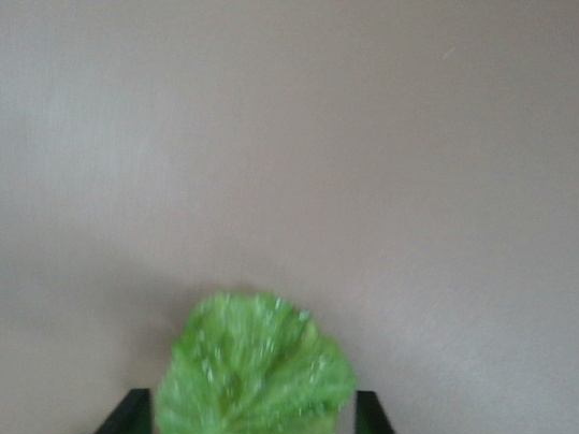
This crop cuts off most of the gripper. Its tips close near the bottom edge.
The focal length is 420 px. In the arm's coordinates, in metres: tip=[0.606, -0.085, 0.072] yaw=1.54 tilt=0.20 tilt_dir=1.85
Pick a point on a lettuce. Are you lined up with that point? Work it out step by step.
Lettuce: at (257, 386)
Going straight down, the gripper lands at: (236, 371)
Error right in the picture ≈ 0.011 m
Error up in the picture ≈ -0.009 m
Picture right, in the arm's axes = (cos(yaw), sin(yaw)) = (cos(1.54), sin(1.54)) = (0.031, 1.000)
Picture up, in the arm's axes = (-sin(yaw), cos(yaw)) = (-1.000, 0.031)
Move = error right × picture right + error up × picture up = 0.011 × (0.031, 1.000) + (-0.009) × (-1.000, 0.031) = (0.009, 0.011) m
New position = tip + move = (0.606, -0.085) + (0.009, 0.011) = (0.615, -0.074) m
Distance to move = √(0.009² + 0.011²) = 0.014 m
Lined up (within 0.02 m)? 0.014 < 0.02, so yes
